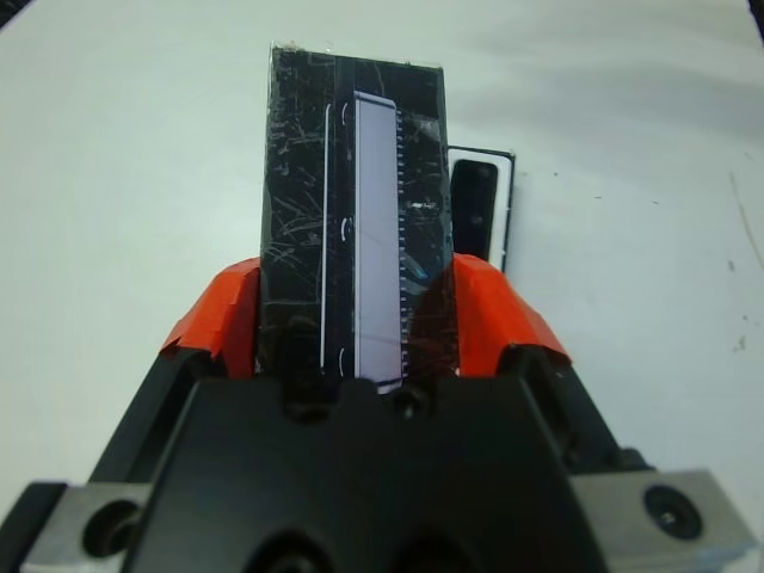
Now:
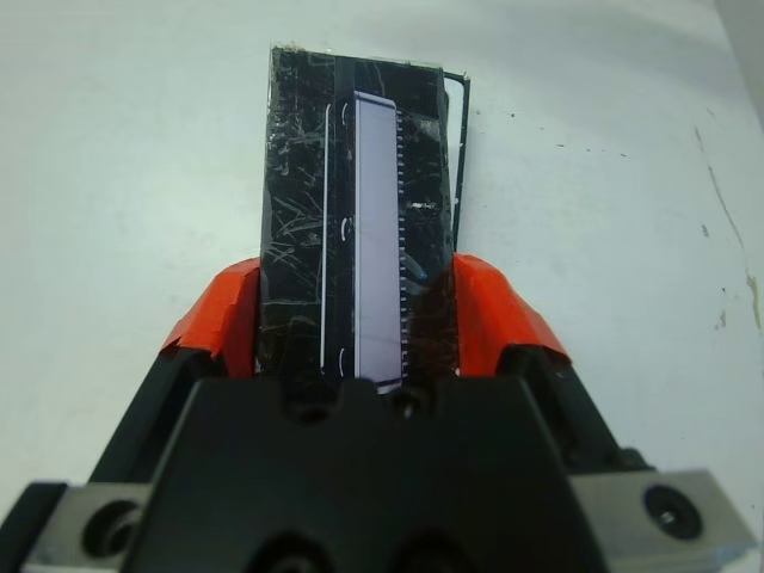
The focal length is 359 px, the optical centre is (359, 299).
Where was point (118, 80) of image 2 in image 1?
[258, 166]
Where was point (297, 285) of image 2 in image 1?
moved
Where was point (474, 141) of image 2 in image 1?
[521, 197]
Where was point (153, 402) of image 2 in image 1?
on the gripper
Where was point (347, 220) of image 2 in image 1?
moved
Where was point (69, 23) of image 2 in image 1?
[220, 121]
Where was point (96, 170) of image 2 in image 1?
[248, 231]
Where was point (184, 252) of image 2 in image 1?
hidden
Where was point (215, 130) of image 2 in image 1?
hidden
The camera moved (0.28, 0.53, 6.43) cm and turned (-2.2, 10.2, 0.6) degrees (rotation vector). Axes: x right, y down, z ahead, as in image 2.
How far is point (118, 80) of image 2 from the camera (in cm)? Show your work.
Same point in image 1: (258, 166)
Lens distortion: small
Without the rotation = (258, 166) rotated by (2.2, -10.2, -0.6) degrees = (181, 141)
Shift in x = 181 - 118 = 63 px
Pixels from centre = 181 - 359 = -178 px
Depth = (focal length × move right - pixels from centre × move ahead) / shift = (359 × 0.28 - (-178) × 6.43) / 63 = (100.52 - (-1144.54)) / 63 = 1245.06 / 63 = 19.8 cm
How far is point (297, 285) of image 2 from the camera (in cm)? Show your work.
Same point in image 1: it moved, so can't triangulate
Depth by eye ≈ 10.8 cm
